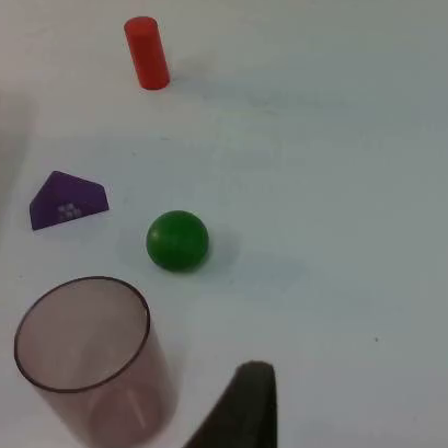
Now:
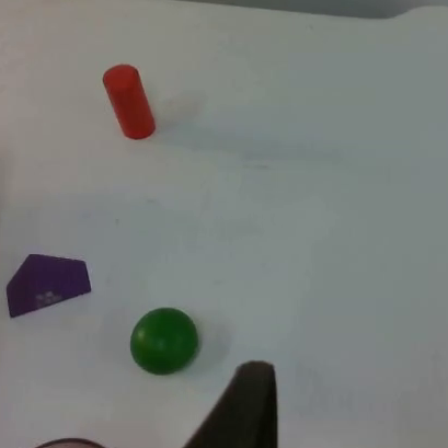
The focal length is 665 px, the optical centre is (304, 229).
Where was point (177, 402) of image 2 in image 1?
[190, 297]
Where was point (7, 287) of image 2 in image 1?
[29, 206]
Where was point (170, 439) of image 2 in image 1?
[182, 327]
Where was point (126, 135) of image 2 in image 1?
[142, 86]
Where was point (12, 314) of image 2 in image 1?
[34, 228]
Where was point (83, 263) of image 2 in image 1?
[102, 186]
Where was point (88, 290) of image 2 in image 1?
[106, 209]
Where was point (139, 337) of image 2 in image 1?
[154, 237]
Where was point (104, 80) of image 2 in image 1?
[125, 28]
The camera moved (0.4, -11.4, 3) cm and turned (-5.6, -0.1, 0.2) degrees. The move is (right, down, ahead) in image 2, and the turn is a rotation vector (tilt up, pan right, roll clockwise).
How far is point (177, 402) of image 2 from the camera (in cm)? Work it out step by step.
Same point in image 1: (190, 297)
Lens distortion: small
Without the rotation = (190, 297) rotated by (5.6, 0.1, -0.2) degrees = (192, 232)
Parallax in y = 232 - 402 = -170 px
Pixels from centre = 232 - 229 = 3 px
Depth = (focal length * move down - pixels from centre * move ahead) / parallax = (665 * (-11.4) - 3 * 3) / (-170) = (-7581 - 9) / (-170) = -7590 / (-170) = 44.6 cm
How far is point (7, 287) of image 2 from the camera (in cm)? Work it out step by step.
Same point in image 1: (29, 206)
Lens distortion: small
Without the rotation = (29, 206) rotated by (5.6, 0.1, -0.2) degrees = (28, 142)
Parallax in y = 142 - 287 = -145 px
Pixels from centre = 142 - 229 = -87 px
Depth = (focal length * move down - pixels from centre * move ahead) / parallax = (665 * (-11.4) - (-87) * 3) / (-145) = (-7581 - (-261)) / (-145) = -7320 / (-145) = 50.5 cm
